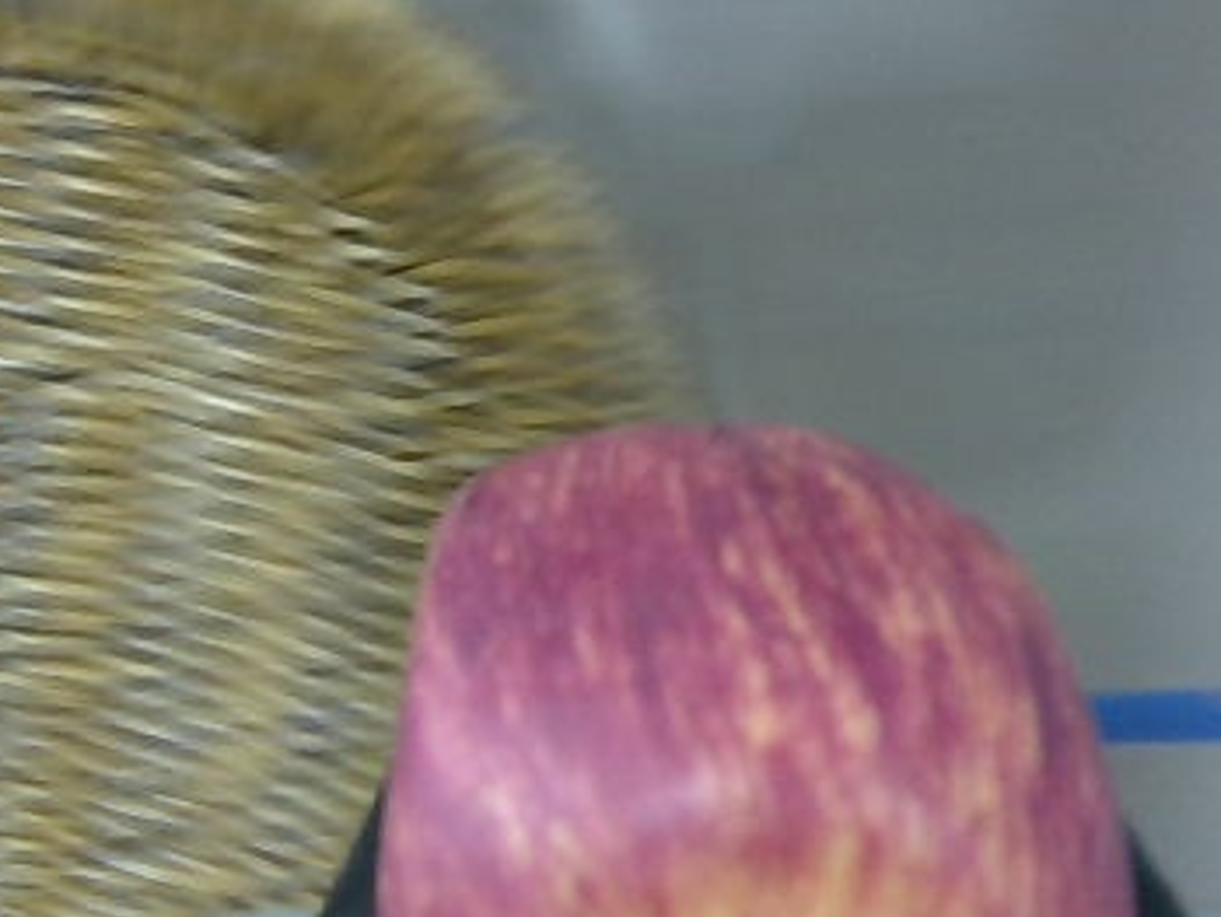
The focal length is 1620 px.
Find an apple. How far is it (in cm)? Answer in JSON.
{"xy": [753, 855], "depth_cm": 10.7}
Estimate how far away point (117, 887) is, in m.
0.300
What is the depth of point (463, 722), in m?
0.116
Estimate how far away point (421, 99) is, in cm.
25.0
